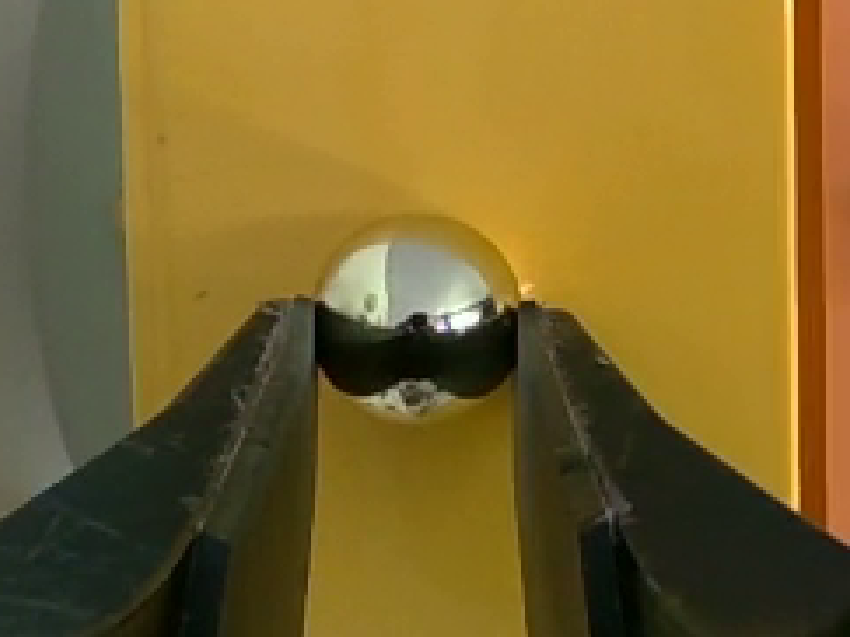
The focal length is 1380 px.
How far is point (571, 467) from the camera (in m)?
0.10
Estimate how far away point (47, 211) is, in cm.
27.6
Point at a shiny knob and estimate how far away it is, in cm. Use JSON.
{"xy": [418, 295], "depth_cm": 14.3}
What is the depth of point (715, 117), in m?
0.14
